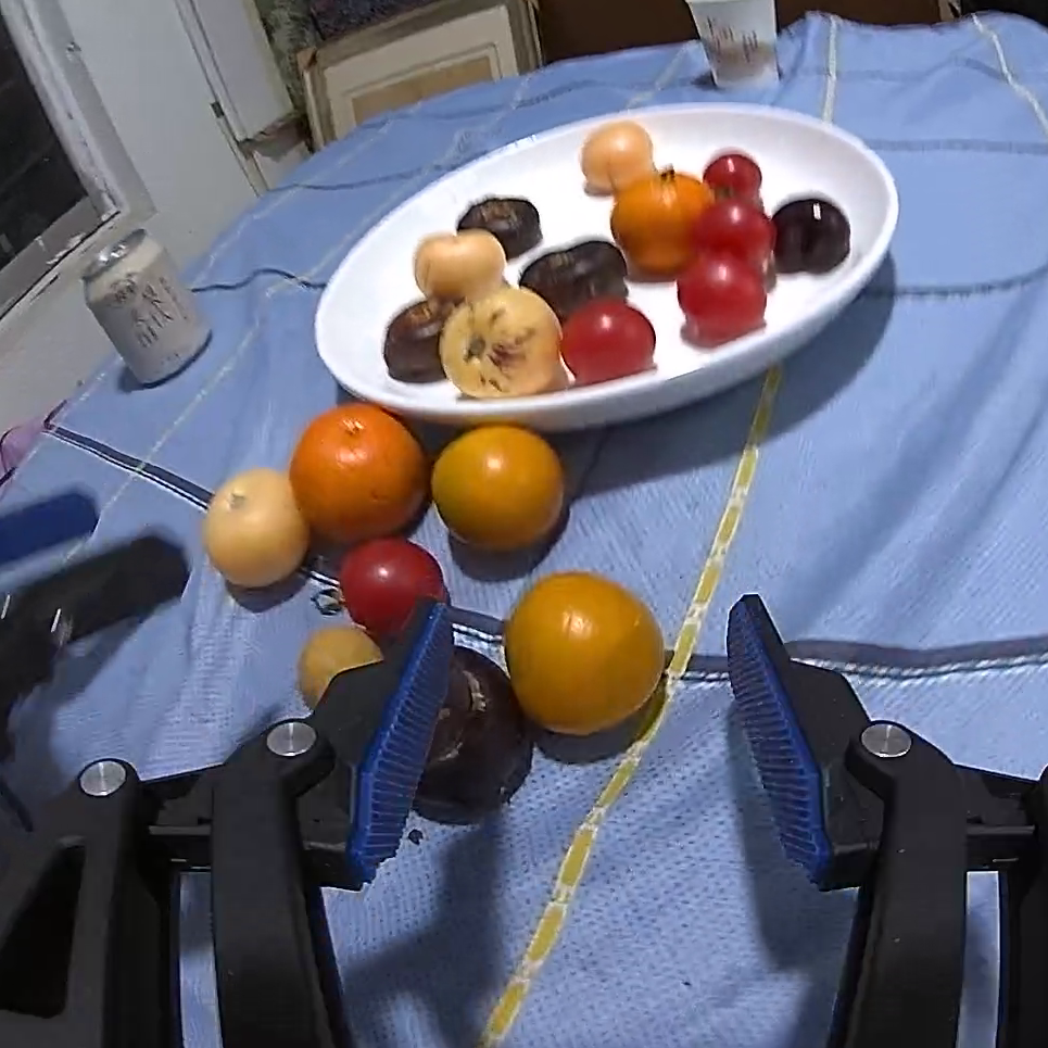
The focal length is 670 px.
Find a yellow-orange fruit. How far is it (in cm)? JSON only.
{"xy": [584, 651], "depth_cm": 13.8}
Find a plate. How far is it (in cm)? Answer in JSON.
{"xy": [847, 213], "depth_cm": 25.6}
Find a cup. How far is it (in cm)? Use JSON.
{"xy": [734, 32], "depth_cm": 43.3}
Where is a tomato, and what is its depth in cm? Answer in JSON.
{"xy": [390, 585], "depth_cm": 17.7}
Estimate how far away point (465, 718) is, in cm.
14.1
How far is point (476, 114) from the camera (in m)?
0.594
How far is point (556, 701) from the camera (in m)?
0.138
